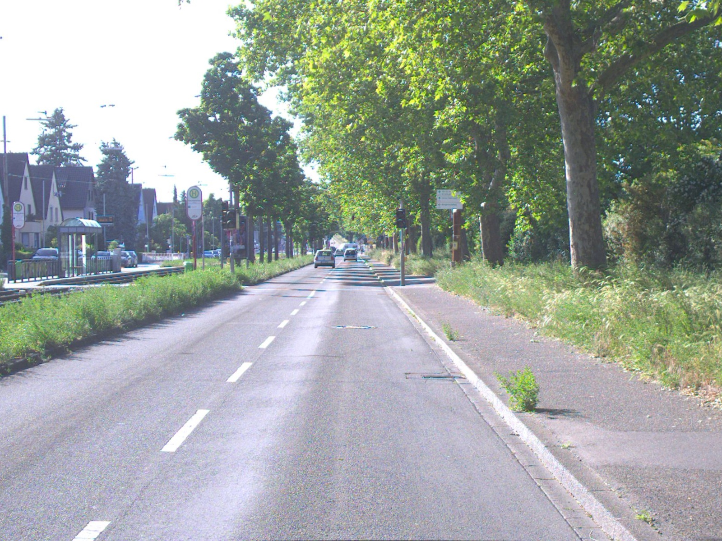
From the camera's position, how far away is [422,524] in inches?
350

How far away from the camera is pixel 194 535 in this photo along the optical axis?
28.1 ft

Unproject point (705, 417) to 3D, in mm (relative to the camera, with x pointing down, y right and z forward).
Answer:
(1258, 2970, 13328)

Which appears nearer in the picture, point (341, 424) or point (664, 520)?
point (664, 520)

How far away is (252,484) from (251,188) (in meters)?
65.5

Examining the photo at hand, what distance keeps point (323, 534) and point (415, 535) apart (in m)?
0.50

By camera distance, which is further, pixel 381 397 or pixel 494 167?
pixel 494 167

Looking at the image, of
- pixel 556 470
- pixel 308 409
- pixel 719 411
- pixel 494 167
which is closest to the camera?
pixel 556 470

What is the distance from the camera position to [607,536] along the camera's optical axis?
28.2 feet

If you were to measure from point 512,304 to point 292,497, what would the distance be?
2185cm

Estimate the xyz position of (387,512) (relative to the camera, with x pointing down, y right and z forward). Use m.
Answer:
(1.43, 0.16, 9.20)

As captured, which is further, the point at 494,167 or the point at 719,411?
the point at 494,167

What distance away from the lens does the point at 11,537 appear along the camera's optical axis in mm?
8474

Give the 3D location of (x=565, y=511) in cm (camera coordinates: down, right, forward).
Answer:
(147, 126, 950)

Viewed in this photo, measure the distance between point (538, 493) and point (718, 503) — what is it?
1.48 metres

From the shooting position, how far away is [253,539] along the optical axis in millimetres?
8432

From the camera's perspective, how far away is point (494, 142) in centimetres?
4228

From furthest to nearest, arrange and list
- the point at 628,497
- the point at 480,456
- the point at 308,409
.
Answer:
the point at 308,409 → the point at 480,456 → the point at 628,497

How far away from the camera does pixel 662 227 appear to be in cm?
5277

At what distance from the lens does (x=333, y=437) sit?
13.0m

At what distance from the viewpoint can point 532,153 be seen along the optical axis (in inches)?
2039

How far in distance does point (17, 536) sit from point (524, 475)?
3.84 metres

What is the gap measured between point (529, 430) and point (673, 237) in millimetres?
38524
